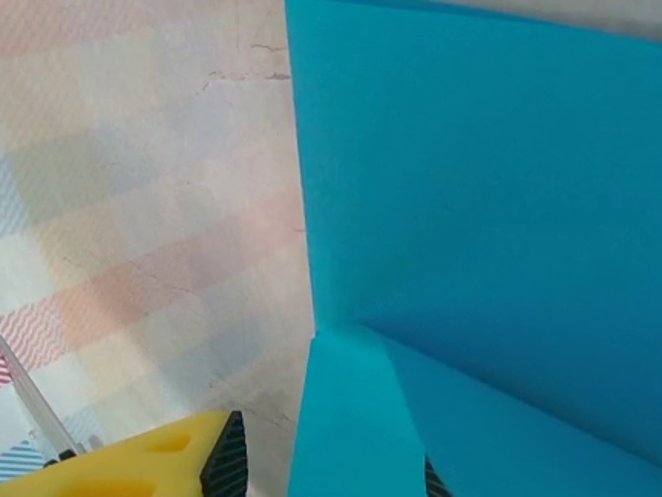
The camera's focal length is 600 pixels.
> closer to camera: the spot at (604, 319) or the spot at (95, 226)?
spot at (604, 319)
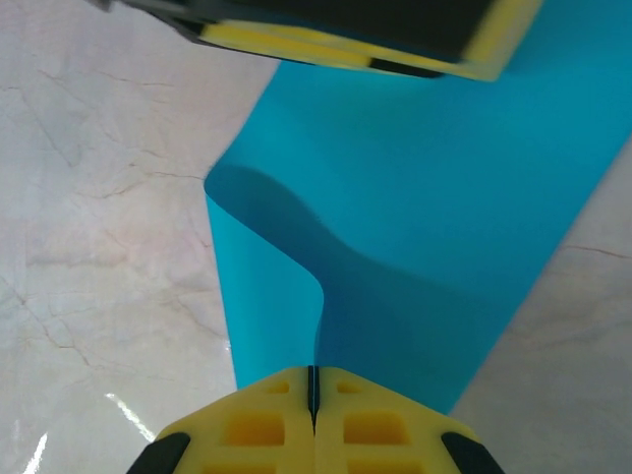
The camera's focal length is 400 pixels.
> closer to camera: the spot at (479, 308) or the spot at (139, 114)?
spot at (479, 308)
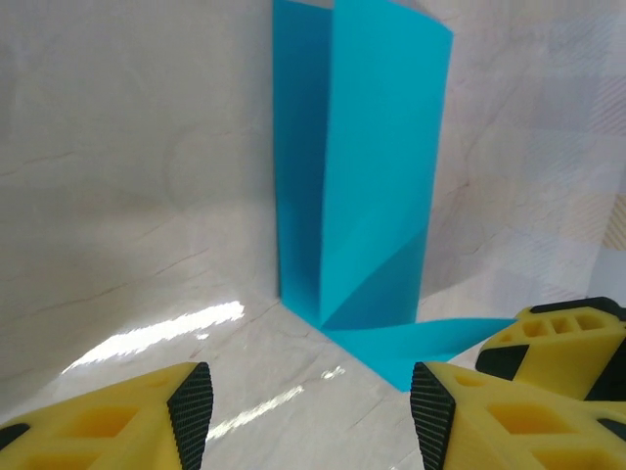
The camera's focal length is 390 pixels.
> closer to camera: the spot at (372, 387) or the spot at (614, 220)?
spot at (372, 387)
